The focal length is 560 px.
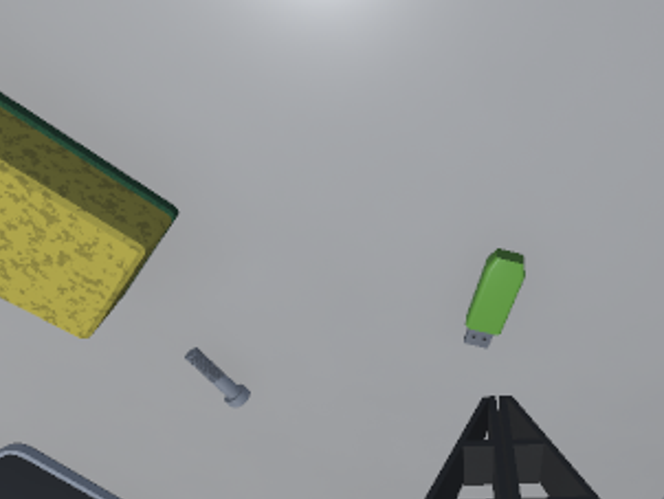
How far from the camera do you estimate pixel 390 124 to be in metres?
0.217

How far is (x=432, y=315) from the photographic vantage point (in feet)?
0.859

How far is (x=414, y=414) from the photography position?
11.95 inches

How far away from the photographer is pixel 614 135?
0.640ft

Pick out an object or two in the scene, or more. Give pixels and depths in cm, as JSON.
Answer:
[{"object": "bolt", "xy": [218, 376], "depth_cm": 30.6}, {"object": "plug", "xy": [493, 295], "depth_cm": 23.4}]
